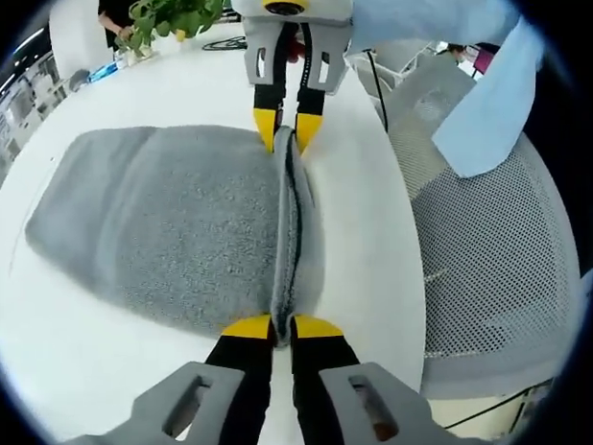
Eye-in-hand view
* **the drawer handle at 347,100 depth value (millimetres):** no drawer handle in this image
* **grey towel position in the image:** 173,221
